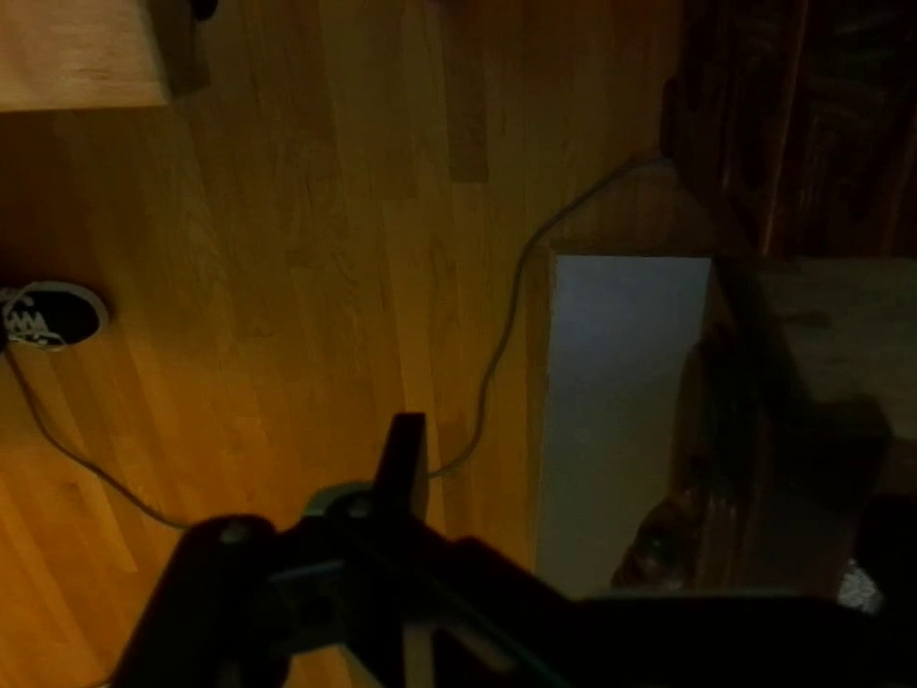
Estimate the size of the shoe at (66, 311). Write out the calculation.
Real size ≈ 17.8 cm
Opposite edges: (3, 322), (104, 306)
Apparent size = √((104 − 3)² + (322 − 306)²) = 102 px
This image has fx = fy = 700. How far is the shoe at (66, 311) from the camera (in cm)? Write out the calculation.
Distance from the camera = focal length × real size ÷ apparent size = 700 × 17.8 ÷ 102 = 122.2 cm
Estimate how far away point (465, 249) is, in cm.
111.3
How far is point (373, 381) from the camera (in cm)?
127.6
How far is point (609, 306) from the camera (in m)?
0.944
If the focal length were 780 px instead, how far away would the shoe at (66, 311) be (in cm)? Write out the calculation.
Distance from the camera = focal length × real size ÷ apparent size = 780 × 17.8 ÷ 102 = 136.1 cm
